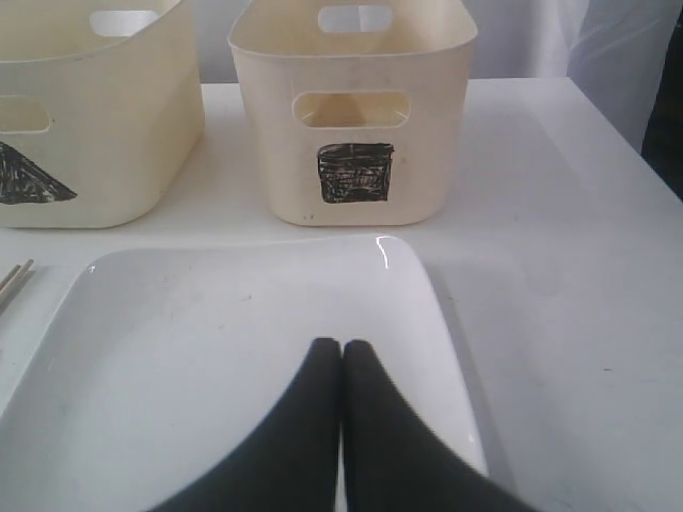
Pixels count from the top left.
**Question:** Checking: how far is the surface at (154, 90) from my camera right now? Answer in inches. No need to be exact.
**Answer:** 18 inches

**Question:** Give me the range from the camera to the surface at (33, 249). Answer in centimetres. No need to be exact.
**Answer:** 45 centimetres

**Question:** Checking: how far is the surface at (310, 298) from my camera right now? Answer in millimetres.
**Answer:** 378 millimetres

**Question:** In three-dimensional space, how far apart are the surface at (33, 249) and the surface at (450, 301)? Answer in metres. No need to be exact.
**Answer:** 0.34 metres

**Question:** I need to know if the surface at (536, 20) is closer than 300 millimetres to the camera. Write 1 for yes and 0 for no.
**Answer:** 0

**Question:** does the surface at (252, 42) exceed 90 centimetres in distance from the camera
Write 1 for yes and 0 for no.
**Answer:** 0

